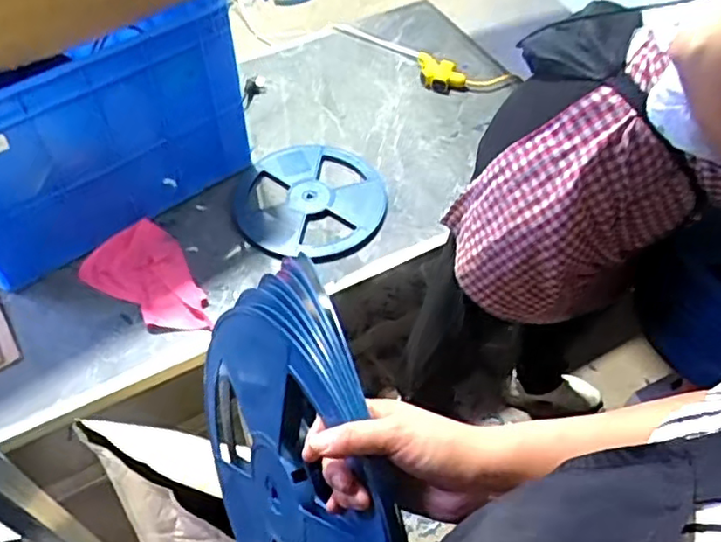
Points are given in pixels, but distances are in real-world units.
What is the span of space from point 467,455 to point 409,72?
1.25 m

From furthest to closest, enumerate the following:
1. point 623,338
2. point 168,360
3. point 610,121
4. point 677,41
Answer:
1. point 623,338
2. point 168,360
3. point 610,121
4. point 677,41

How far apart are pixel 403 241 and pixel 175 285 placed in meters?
0.45

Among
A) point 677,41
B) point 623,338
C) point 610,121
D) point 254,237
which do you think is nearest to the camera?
point 677,41

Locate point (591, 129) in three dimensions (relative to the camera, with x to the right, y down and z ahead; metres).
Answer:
(0.290, -0.177, 0.804)

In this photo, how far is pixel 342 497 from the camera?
0.42 meters

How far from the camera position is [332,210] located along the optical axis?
131.1 cm

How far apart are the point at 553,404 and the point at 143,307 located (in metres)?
0.91

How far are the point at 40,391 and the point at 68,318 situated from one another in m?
0.14

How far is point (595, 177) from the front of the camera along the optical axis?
2.666ft

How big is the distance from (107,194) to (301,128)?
0.48 meters

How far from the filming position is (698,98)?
69.9 centimetres

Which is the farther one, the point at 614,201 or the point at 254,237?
the point at 254,237

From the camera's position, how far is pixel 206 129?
48.44 inches

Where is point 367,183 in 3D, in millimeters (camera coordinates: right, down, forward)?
(14, -185, 1354)

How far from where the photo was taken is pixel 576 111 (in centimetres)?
79.8

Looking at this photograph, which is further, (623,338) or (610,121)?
(623,338)

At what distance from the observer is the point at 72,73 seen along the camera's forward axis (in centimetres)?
99.8

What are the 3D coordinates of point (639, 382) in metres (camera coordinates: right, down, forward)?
(0.650, 0.259, 1.495)

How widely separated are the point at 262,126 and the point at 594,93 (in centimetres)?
87.5

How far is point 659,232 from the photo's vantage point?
90.2 cm

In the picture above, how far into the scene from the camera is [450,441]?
0.40m
